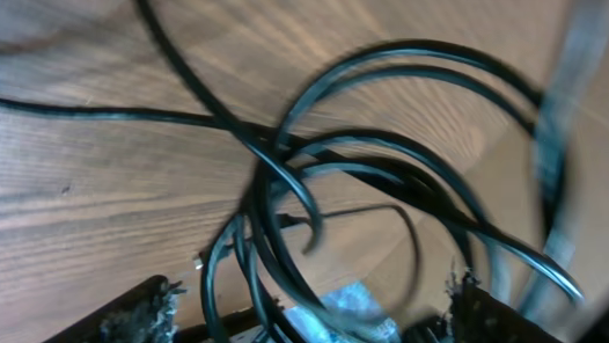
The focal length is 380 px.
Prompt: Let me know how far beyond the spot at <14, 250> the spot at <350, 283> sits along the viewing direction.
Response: It's 64.2 centimeters deeper.

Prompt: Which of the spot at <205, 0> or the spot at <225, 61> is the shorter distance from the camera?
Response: The nearer one is the spot at <205, 0>.

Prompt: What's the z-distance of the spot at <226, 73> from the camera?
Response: Approximately 20.4 centimeters.

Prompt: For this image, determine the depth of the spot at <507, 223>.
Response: Maybe 76.3 centimeters.

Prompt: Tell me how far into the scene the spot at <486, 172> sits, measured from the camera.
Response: Somewhere near 78.8 centimeters.

